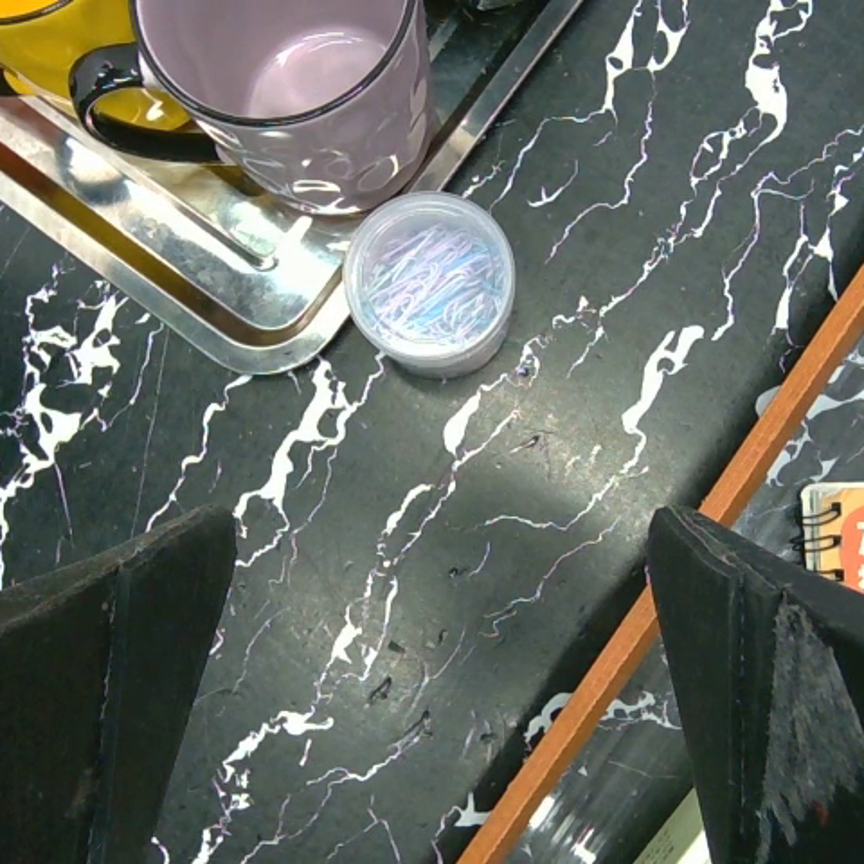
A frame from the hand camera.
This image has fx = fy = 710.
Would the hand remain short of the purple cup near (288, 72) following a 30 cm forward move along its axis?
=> No
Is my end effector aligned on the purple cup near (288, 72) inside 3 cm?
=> No
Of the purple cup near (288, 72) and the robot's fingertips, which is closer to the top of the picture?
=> The purple cup near (288, 72)
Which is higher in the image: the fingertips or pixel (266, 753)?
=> The fingertips
